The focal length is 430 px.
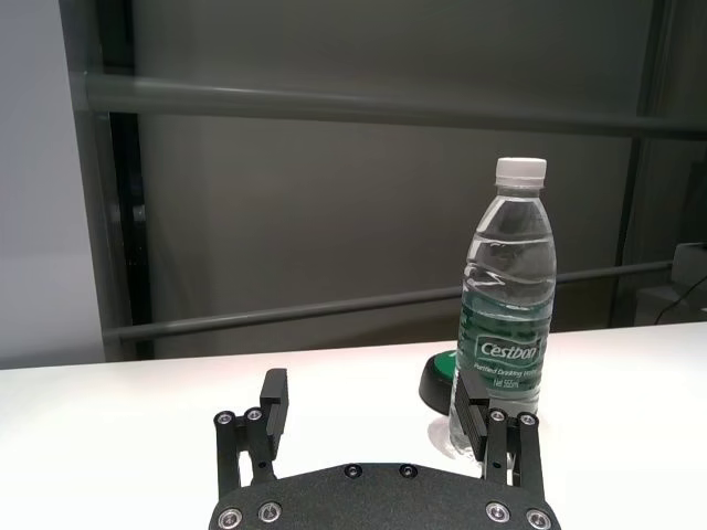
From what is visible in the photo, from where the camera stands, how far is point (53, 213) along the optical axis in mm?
442

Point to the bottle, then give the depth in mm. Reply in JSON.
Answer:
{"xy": [507, 309], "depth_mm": 292}

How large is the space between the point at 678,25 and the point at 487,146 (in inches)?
27.85

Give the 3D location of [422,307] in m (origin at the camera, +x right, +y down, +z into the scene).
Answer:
(0.185, 0.110, 1.104)

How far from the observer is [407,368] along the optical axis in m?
0.480

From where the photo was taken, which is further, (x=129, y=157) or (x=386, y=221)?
(x=386, y=221)

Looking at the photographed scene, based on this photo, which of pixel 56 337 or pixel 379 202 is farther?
pixel 379 202

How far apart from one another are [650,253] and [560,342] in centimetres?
108.8

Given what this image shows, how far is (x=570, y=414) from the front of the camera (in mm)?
399

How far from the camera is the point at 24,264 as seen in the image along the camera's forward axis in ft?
1.458

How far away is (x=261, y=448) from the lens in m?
0.139

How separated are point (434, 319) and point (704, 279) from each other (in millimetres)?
648

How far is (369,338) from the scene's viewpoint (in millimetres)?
1071

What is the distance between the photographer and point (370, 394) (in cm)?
42.3

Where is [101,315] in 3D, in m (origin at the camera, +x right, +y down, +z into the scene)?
(-0.287, 0.059, 0.497)

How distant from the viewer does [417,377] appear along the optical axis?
46.1 cm

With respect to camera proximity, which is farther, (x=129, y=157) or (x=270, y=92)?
(x=129, y=157)

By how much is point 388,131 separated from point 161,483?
2.677 feet
